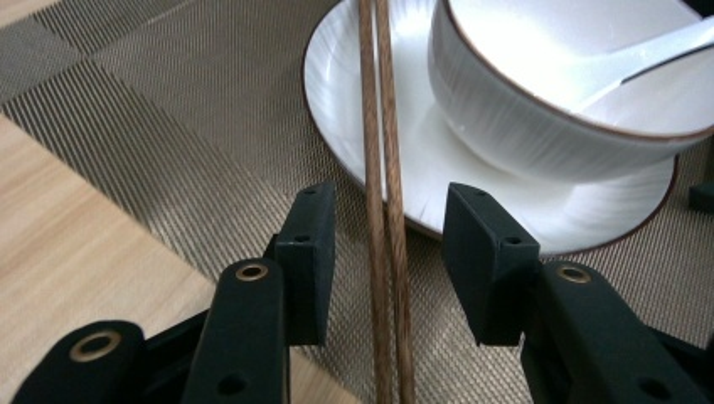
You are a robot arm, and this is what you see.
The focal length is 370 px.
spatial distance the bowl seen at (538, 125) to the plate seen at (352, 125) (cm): 9.0
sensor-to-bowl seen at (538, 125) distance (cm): 11.7
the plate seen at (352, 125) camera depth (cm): 18.3
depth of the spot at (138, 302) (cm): 14.1
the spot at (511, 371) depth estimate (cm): 14.4
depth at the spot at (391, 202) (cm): 12.4
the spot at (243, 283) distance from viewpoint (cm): 6.8
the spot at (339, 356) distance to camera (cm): 14.0
